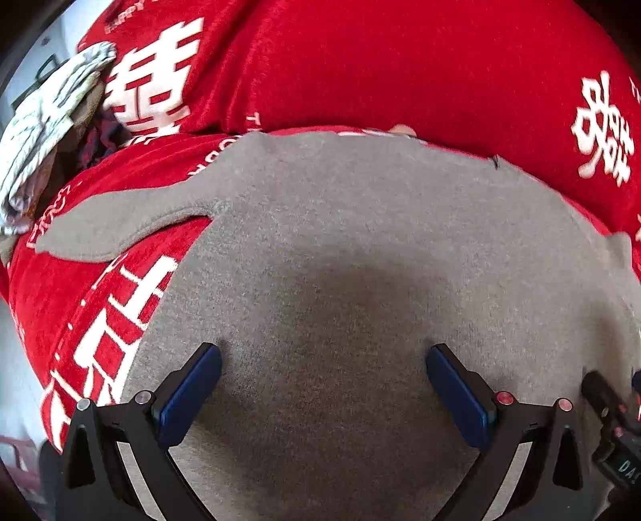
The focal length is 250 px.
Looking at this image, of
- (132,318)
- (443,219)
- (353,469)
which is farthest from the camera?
(443,219)

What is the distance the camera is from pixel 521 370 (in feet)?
0.29

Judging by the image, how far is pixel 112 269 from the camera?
0.15 meters

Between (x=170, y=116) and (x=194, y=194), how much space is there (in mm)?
357

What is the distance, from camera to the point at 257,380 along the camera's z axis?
0.10 m

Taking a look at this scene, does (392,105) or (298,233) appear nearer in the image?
(298,233)

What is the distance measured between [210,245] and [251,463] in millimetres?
120

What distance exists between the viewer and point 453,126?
260 mm

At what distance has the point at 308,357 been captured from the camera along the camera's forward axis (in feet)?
0.34

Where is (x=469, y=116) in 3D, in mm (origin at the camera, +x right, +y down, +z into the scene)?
(194, -209, 236)

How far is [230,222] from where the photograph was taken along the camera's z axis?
150mm

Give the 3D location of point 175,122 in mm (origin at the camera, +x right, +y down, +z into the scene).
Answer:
(-296, -305, 362)

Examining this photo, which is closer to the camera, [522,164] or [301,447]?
[301,447]

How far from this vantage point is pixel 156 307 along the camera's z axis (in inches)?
4.67

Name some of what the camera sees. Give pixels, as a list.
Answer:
- pale patterned garment [44,132]

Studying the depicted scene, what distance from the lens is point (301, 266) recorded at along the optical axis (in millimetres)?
131

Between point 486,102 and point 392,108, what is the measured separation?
134 millimetres

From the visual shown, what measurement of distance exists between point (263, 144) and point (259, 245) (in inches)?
6.12
